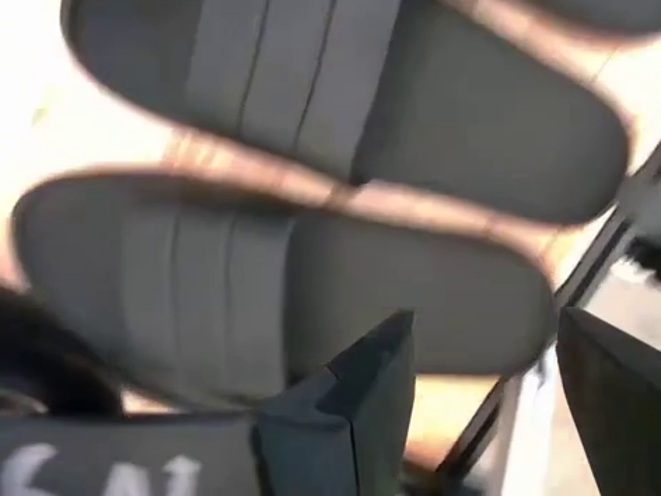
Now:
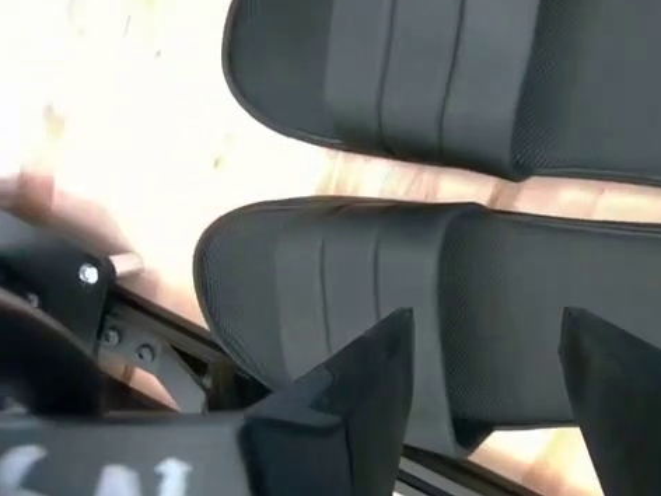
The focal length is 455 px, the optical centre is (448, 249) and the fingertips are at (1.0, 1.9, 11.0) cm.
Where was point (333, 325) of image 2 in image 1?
[183, 309]
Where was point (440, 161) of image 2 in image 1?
[289, 156]
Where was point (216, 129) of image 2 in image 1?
[38, 81]
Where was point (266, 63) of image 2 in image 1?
[113, 39]
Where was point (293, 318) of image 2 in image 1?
[141, 301]
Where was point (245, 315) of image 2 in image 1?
[78, 288]
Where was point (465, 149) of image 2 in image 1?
[312, 162]
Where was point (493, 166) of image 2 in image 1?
[336, 170]
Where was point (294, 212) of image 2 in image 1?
[139, 191]
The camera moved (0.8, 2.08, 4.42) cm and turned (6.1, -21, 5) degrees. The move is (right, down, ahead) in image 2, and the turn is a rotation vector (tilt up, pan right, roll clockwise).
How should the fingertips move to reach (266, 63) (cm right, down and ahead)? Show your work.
In image 1: (113, 39)
Lens distortion: small
With the camera's turn undone = (113, 39) rotated by (-6.1, 21, -5) degrees = (319, 142)
Disparity in y = 142 − 63 = 79 px
Pixels from centre = 142 − 249 = -107 px
Depth = (focal length × move down − pixels from centre × move ahead) / disparity = (455 × 2.08 − (-107) × 4.42) / 79 = (946.4 − (-472.94)) / 79 = 1419.34 / 79 = 18.0 cm
Right of the camera = (x − centre x) × depth / focal length = (266 − 448) × 18.0 / 455 = -7.2 cm
Down from the camera = (y − centre y) × depth / focal length = (63 − 249) × 18.0 / 455 = -7.4 cm
From the fingertips = (right, down, depth) − fingertips = (-7.2, -7.4, 18.0) − (1.0, 1.9, 11.0) = (-8.2, -9.3, 7.0) cm
Would the fingertips close on that exact spot? no
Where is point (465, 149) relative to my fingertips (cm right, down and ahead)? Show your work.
In image 1: (312, 162)
Lens distortion: small
With the camera's turn undone = (312, 162) rotated by (-6.1, 21, -5) degrees = (479, 219)
Disparity in y = 219 − 149 = 70 px
Pixels from centre = 219 − 249 = -30 px
Depth = (focal length × move down − pixels from centre × move ahead) / disparity = (455 × 2.08 − (-30) × 4.42) / 70 = (946.4 − (-132.6)) / 70 = 1079 / 70 = 15.4 cm
Right of the camera = (x − centre x) × depth / focal length = (465 − 448) × 15.4 / 455 = 0.6 cm
Down from the camera = (y − centre y) × depth / focal length = (149 − 249) × 15.4 / 455 = -3.4 cm
From the fingertips = (right, down, depth) − fingertips = (0.6, -3.4, 15.4) − (1.0, 1.9, 11.0) = (-0.4, -5.3, 4.4) cm
Would the fingertips close on that exact spot? no
